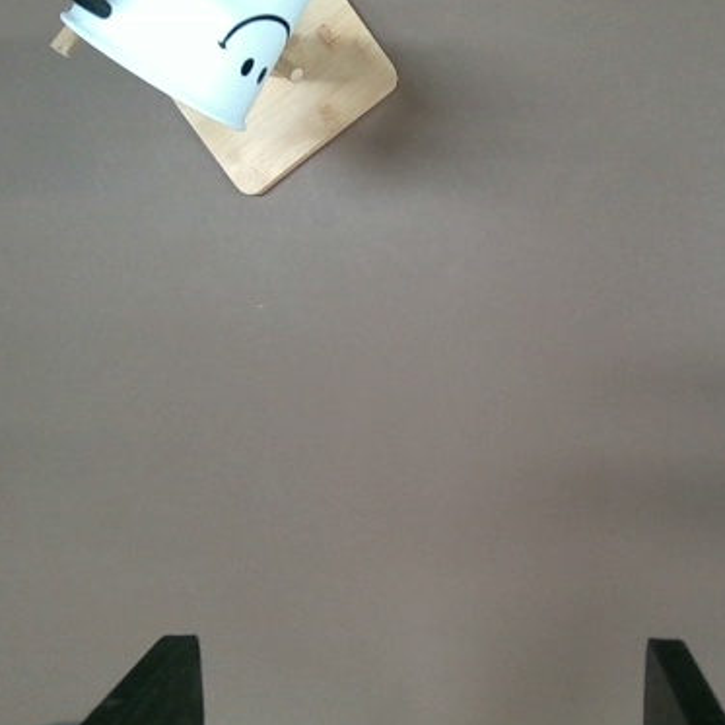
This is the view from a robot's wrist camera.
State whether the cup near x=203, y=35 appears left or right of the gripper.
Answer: Left.
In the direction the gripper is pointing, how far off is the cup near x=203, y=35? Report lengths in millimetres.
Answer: 193 millimetres.
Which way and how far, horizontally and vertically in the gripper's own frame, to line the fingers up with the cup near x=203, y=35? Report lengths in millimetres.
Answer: 111 millimetres left and 209 millimetres up.
